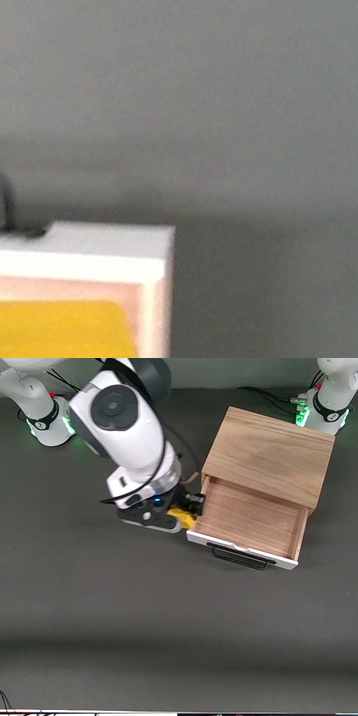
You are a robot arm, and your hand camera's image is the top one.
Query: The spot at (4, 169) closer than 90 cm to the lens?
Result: yes
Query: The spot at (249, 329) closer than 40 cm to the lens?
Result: no
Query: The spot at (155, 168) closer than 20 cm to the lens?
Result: no
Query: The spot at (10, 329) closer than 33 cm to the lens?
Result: yes
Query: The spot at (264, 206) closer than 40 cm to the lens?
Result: no
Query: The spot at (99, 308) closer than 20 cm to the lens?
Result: yes
